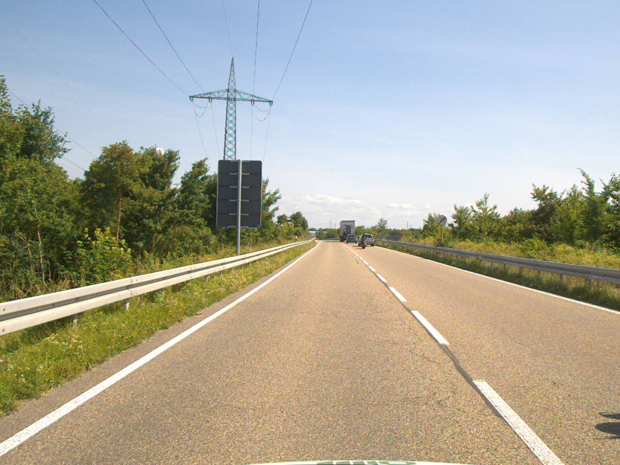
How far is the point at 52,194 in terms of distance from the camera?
23777 millimetres

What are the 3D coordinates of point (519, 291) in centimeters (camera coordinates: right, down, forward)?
(570, 153, 1681)

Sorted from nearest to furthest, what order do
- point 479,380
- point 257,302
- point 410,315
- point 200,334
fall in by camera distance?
point 479,380 < point 200,334 < point 410,315 < point 257,302

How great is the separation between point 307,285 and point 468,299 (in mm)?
5520

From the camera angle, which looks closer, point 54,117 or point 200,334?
point 200,334

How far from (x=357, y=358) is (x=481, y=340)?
2334 mm

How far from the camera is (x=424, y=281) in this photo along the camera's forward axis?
20413 mm

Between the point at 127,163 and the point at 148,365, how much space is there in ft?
78.3

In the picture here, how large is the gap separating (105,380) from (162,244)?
1302 inches

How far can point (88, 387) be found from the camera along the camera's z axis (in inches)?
244

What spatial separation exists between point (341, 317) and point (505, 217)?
142 ft

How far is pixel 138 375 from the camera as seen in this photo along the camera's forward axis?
6.68 m

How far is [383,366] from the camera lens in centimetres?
727

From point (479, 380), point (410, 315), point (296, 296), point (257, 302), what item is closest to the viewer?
point (479, 380)

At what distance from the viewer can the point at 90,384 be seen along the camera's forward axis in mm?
6382

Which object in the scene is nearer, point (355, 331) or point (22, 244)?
point (355, 331)

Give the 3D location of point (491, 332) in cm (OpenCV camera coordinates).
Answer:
(288, 151, 979)

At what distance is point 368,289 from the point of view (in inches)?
686

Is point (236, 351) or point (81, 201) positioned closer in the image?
point (236, 351)

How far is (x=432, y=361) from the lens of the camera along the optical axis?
24.7 feet

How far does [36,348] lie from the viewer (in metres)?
7.01

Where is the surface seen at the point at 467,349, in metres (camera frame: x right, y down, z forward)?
(2.13, 1.51, 8.40)

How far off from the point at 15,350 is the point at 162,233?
30.1 meters
